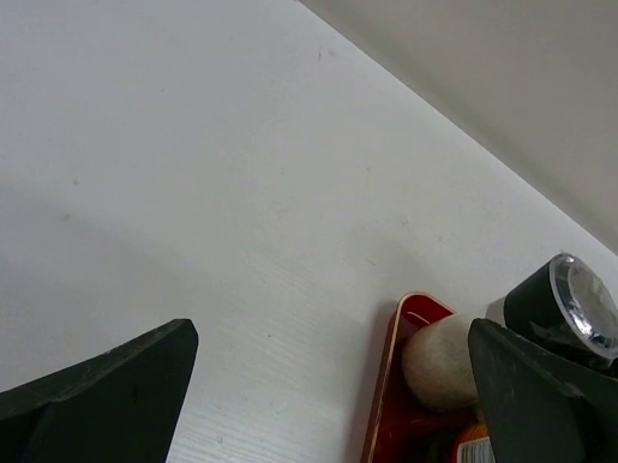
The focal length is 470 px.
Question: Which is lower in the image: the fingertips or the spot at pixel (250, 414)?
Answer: The spot at pixel (250, 414) is lower in the image.

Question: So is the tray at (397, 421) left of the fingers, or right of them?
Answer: The tray at (397, 421)? right.

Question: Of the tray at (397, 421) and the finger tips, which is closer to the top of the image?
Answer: The finger tips are closer to the top edge than the tray at (397, 421).

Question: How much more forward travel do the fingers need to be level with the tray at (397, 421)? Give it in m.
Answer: 0.042 m or so.

